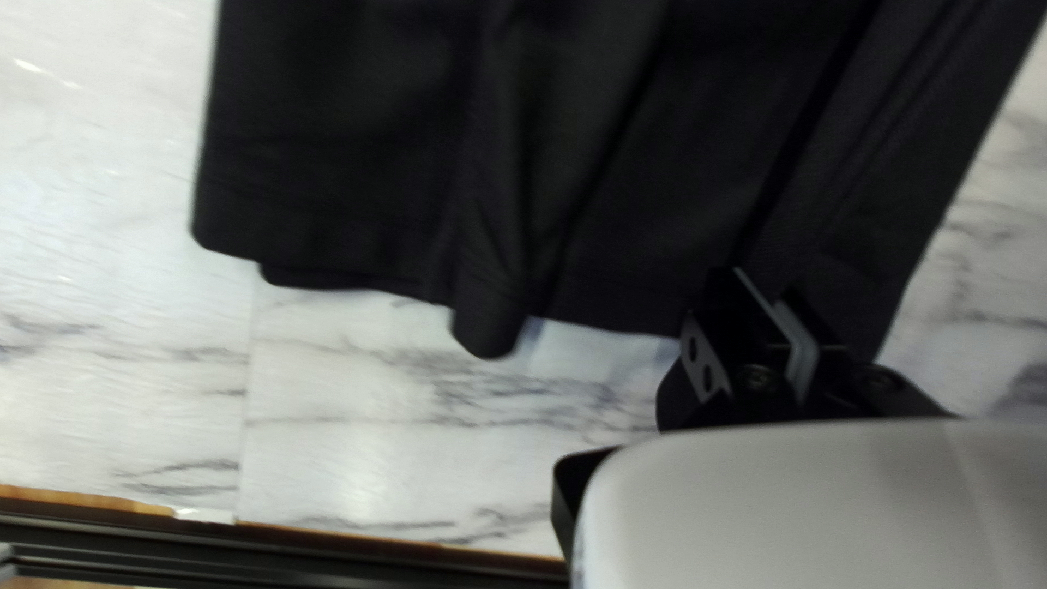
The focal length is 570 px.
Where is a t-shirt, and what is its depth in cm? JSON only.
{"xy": [382, 142], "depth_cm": 16.0}
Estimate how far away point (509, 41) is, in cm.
14.6
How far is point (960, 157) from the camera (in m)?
0.189
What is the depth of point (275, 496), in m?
0.239
